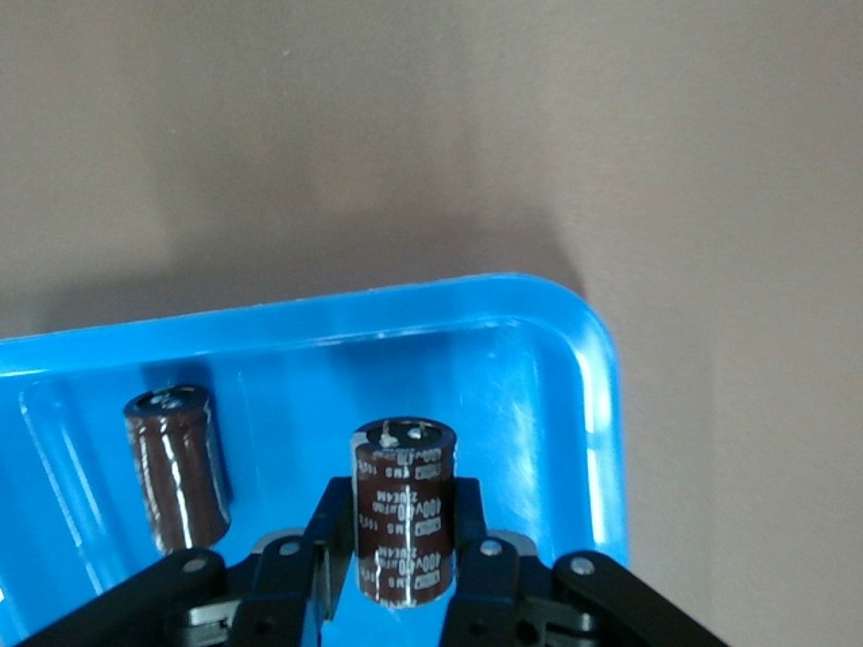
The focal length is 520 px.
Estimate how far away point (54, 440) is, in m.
0.22
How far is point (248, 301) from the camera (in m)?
0.20
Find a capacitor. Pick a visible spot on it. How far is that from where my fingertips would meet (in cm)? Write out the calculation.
Where the fingertips would meet: at (403, 526), depth ~ 16.4 cm
Capacitor: at (402, 454), depth ~ 14.0 cm
Ahead = object depth - fingertip depth = 14.0 - 16.4 = -2.4 cm
Right of the fingertips ~ 0.1 cm
Down from the fingertips ~ -2.9 cm
Distance = sqrt(ahead**2 + right**2 + down**2) = sqrt((-2.4)**2 + 0.1**2 + (-2.9)**2) = 3.8 cm
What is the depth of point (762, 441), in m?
0.20
